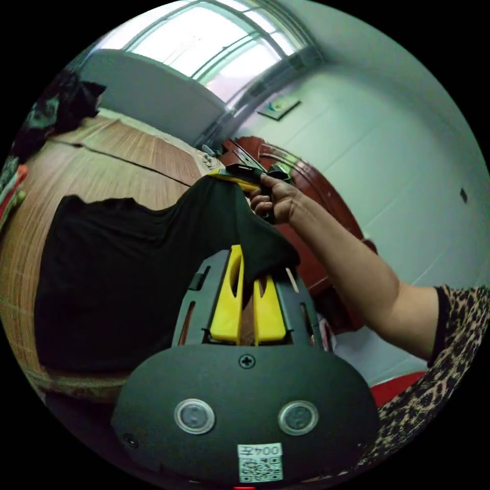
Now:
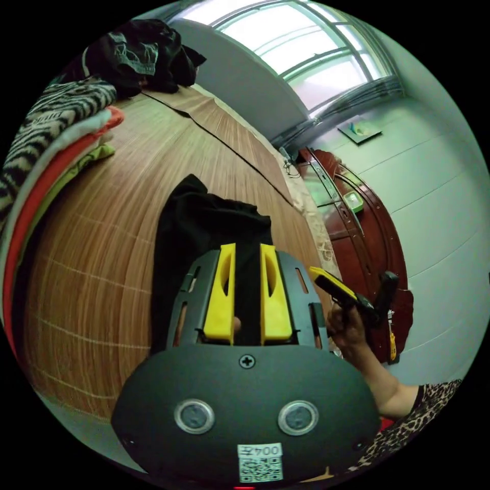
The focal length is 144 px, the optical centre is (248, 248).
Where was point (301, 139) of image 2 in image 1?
[224, 132]
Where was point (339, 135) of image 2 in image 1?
[259, 117]
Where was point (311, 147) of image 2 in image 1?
[234, 137]
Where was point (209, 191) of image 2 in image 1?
[84, 201]
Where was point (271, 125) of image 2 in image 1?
[191, 127]
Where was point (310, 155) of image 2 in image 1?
[232, 145]
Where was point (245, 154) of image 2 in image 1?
[140, 159]
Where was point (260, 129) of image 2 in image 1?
[181, 134]
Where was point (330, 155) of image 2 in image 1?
[253, 138]
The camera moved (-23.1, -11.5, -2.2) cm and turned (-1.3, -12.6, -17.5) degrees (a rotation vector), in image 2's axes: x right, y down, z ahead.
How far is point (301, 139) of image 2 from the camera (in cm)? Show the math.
In image 1: (224, 132)
Lens distortion: too large to triangulate
Estimated depth ≈ 163.4 cm
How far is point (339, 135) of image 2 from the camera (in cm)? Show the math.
In image 1: (259, 117)
Lens distortion: too large to triangulate
Estimated depth ≈ 135.0 cm
